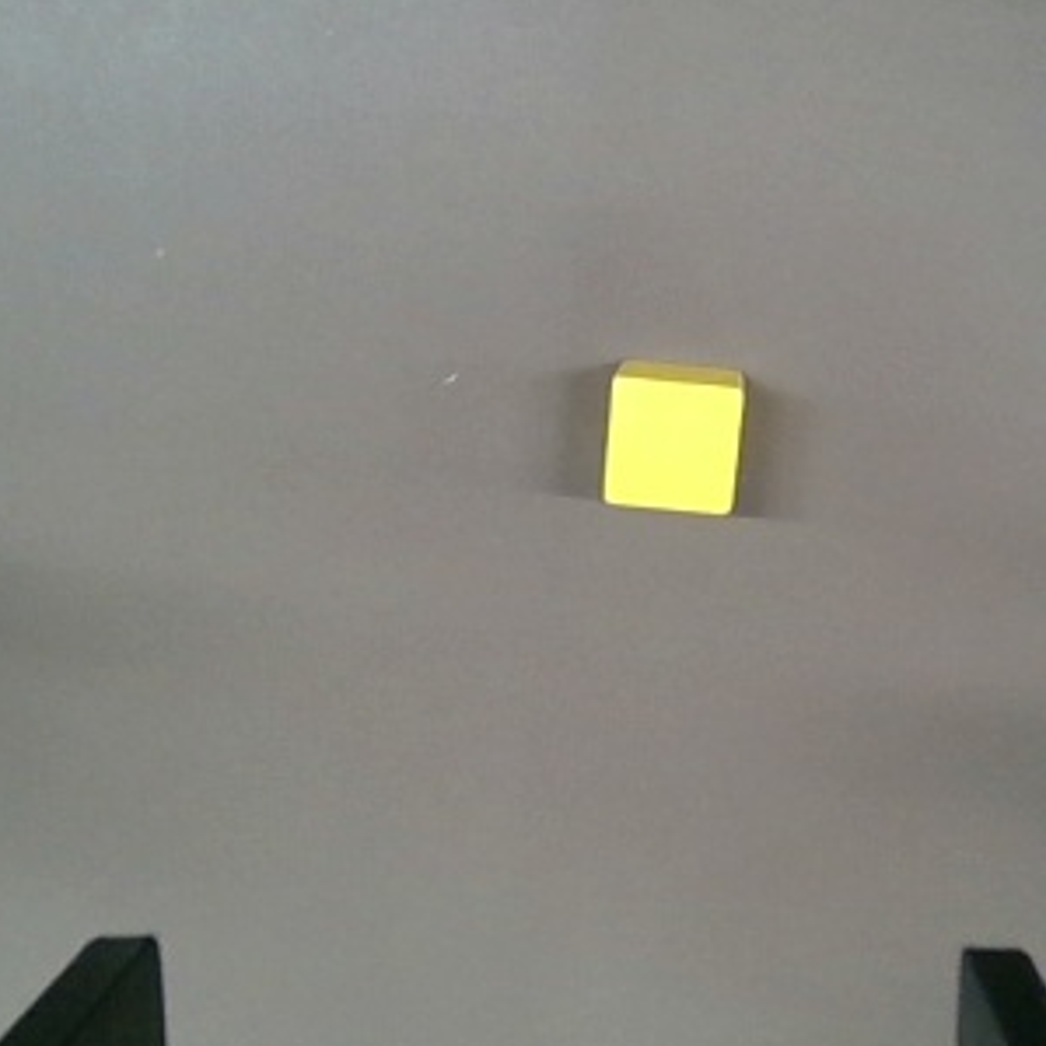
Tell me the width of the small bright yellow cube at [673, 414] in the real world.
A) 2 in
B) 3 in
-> A)
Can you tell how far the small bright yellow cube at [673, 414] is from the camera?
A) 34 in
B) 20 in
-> B)
